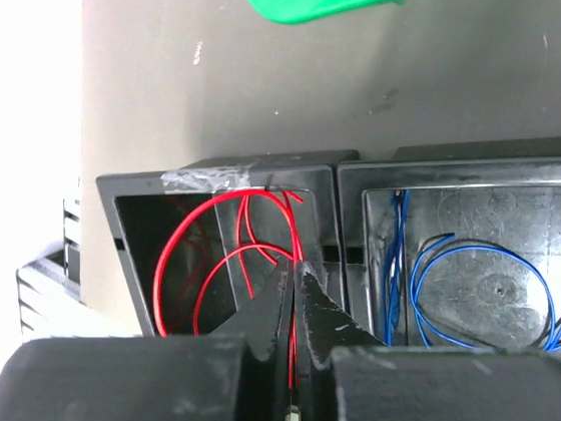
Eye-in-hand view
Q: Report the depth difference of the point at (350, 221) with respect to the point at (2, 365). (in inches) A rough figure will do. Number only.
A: -11
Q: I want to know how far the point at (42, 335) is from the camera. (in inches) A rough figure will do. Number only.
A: 17
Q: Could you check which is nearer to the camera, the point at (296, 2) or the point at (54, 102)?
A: point at (296, 2)
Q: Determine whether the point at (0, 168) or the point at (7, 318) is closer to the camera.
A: point at (0, 168)
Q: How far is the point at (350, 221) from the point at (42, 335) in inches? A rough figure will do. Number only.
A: 16
